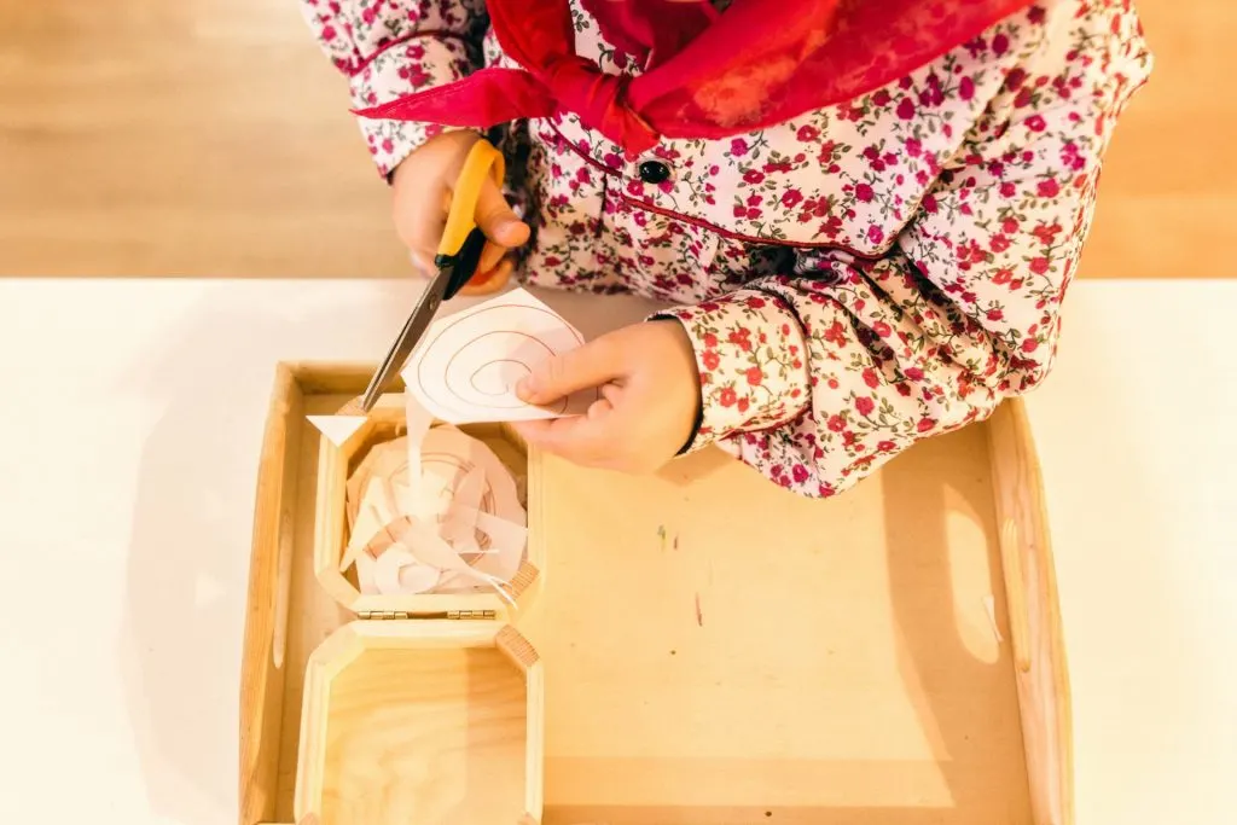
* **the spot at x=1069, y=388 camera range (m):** 0.659
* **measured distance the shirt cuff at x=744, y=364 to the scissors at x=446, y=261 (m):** 0.136
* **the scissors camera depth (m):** 0.599
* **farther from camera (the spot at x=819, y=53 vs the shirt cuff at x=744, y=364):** shirt cuff at x=744, y=364
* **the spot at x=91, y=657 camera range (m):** 0.606
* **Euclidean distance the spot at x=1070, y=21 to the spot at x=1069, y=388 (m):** 0.219
